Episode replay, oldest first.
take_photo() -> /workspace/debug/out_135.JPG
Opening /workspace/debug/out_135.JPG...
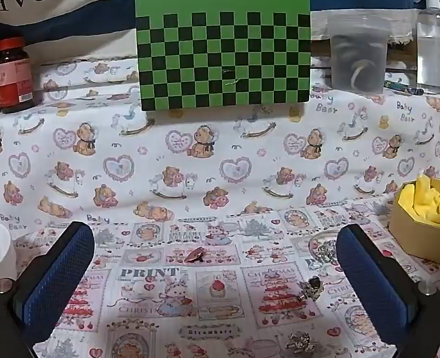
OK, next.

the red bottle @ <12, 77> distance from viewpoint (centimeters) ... 28.3
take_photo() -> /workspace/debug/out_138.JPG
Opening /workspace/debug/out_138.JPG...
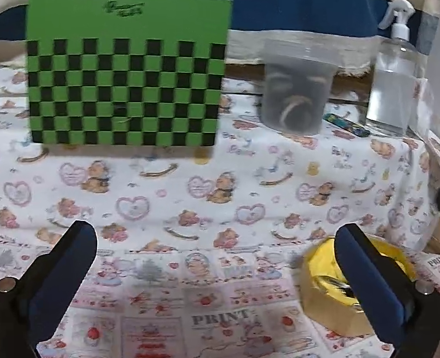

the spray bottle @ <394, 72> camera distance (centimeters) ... 34.8
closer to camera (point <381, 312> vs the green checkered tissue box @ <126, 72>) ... point <381, 312>
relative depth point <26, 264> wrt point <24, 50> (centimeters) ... -4.4
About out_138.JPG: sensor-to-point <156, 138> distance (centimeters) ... 24.4
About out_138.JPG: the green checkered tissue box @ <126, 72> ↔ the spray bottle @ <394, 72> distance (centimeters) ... 37.2
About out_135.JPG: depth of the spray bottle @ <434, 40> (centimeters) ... 33.6
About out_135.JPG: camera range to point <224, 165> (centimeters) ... 32.3
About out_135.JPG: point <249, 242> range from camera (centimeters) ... 30.0
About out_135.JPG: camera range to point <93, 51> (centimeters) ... 36.8
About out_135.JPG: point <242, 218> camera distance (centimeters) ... 34.1
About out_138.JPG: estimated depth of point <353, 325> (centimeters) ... 21.5
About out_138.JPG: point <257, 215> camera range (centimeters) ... 33.5
